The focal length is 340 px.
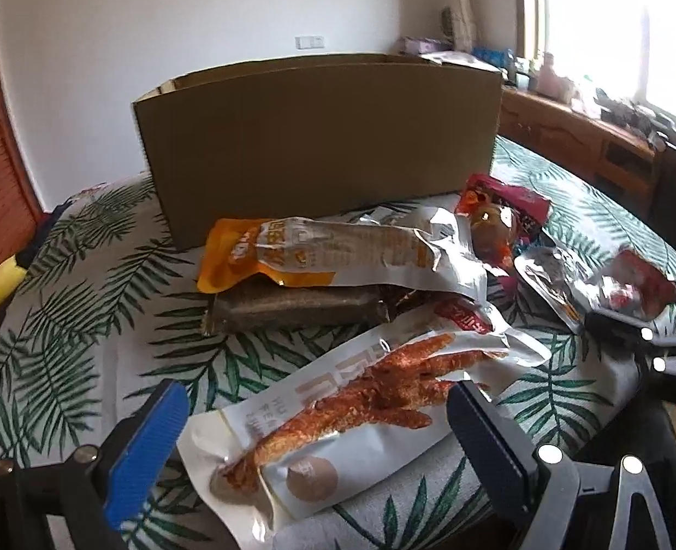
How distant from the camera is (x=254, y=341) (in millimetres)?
175

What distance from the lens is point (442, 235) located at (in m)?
0.190

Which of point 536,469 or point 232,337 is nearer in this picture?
point 536,469

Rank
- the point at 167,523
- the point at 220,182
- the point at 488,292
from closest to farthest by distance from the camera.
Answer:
1. the point at 167,523
2. the point at 488,292
3. the point at 220,182

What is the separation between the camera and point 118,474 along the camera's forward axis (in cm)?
5.5

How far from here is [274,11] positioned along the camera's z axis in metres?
1.509

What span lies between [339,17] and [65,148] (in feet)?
6.199

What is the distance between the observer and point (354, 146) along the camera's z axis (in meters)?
0.240

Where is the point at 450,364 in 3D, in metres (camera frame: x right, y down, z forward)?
(0.050, 0.039, 0.138)

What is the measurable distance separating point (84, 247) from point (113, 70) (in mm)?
1869

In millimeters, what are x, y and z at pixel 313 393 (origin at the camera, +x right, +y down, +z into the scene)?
(-10, 50, 136)

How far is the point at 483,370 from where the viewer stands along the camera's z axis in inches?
5.34

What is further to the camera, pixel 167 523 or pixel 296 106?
pixel 296 106

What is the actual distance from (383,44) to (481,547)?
245.1 centimetres

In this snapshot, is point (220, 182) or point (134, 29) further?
point (134, 29)

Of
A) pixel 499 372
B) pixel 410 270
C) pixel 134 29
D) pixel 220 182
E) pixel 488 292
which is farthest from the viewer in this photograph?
pixel 134 29

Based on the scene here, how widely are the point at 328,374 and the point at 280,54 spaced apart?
211.0 cm

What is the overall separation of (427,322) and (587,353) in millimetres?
107

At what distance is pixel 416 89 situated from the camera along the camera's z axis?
0.225 metres

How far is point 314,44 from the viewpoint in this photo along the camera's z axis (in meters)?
1.730

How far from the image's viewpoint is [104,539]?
0.034m

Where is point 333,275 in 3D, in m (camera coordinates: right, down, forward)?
(-0.002, 0.000, 0.176)
